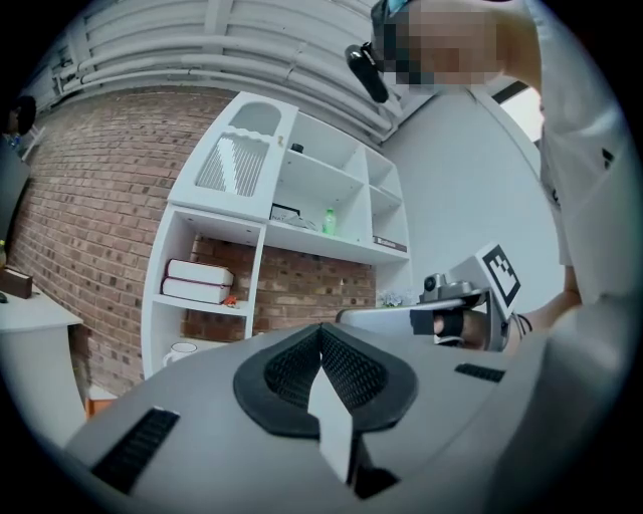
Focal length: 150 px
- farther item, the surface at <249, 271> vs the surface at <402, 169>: The surface at <402, 169>
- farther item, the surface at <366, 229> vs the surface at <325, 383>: The surface at <366, 229>
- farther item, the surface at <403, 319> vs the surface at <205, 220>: The surface at <205, 220>
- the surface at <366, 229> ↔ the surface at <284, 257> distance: 0.407 m
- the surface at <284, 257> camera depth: 0.740 m
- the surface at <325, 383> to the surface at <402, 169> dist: 1.639 m
